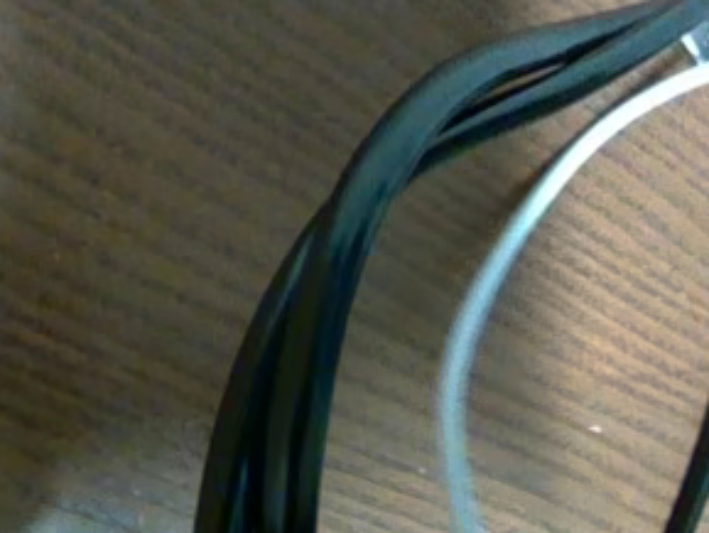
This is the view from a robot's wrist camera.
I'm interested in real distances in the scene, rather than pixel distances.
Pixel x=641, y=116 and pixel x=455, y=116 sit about 1.5 in from each other.
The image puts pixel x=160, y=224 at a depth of 4.2 in.
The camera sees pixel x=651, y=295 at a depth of 5.9 in.
